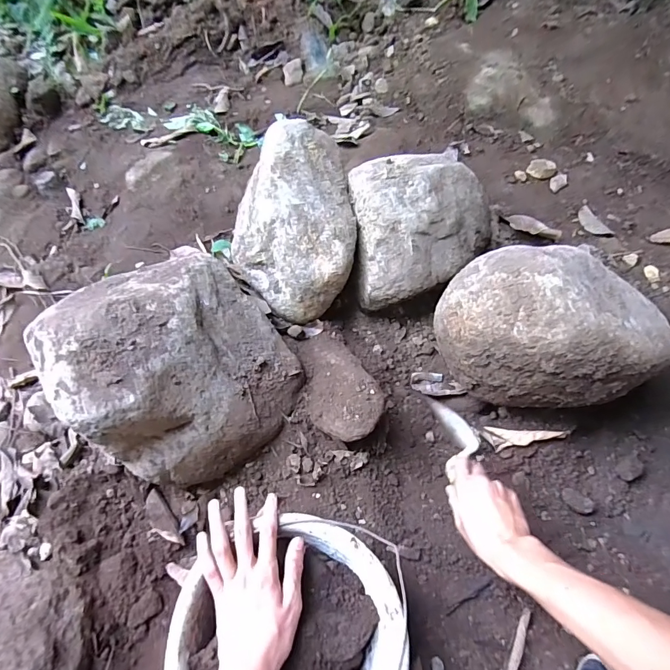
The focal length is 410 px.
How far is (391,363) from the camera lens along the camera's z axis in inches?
27.16

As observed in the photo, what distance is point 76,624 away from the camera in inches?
19.82

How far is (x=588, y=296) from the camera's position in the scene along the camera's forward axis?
1.592 feet

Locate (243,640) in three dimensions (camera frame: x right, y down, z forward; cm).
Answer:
(-9.0, 29.8, 39.9)

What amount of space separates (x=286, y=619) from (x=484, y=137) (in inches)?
33.38

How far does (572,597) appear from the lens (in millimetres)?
363

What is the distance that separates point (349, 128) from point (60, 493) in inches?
32.25

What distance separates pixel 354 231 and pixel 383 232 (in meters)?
0.048

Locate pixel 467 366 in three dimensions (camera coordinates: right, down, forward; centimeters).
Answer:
(18.0, 4.3, 55.5)

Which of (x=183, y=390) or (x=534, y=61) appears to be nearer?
(x=183, y=390)

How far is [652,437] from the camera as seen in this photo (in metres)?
0.647

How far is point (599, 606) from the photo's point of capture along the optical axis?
0.343m

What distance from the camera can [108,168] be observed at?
86.9 cm

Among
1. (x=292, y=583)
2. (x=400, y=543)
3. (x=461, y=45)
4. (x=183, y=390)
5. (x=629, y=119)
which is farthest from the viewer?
(x=461, y=45)

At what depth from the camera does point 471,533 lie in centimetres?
47.3

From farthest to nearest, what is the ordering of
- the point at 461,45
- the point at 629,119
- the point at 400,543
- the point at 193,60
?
the point at 193,60 → the point at 461,45 → the point at 629,119 → the point at 400,543

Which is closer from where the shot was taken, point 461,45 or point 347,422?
point 347,422

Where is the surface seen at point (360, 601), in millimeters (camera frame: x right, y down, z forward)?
(30, 310, 476)

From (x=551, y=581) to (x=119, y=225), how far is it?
90.6cm

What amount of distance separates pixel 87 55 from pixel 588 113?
119.2 cm

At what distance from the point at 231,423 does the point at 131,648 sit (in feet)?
1.041

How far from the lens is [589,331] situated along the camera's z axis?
1.506 feet

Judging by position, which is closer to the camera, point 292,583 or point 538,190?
point 292,583
